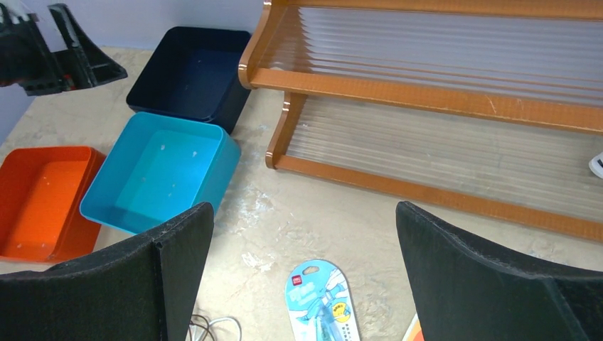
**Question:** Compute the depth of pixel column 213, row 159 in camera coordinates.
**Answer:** I'd estimate 0.429 m.

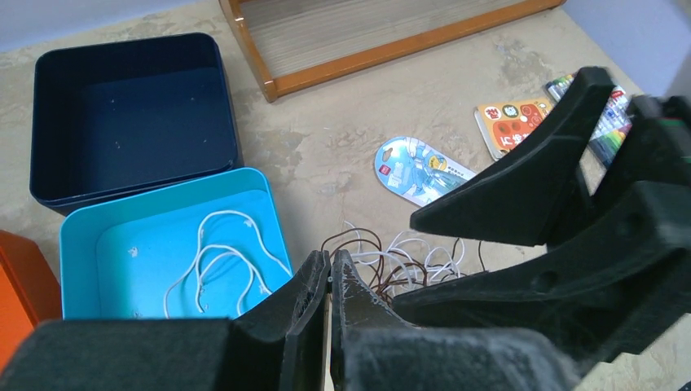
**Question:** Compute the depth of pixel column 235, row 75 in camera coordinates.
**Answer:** I'd estimate 0.451 m.

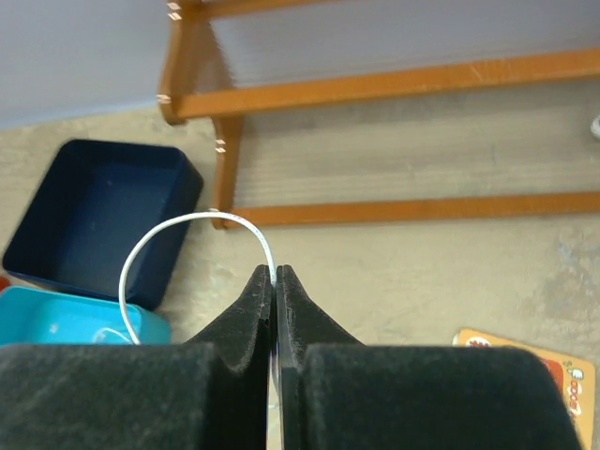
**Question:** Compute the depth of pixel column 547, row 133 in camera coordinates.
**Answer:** I'd estimate 0.449 m.

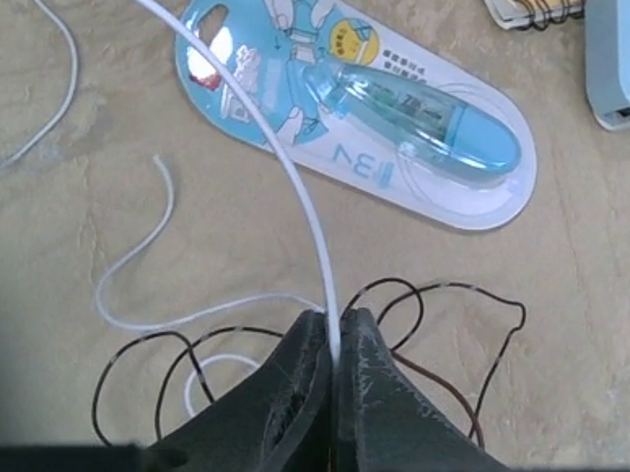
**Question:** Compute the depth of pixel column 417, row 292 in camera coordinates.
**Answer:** I'd estimate 0.294 m.

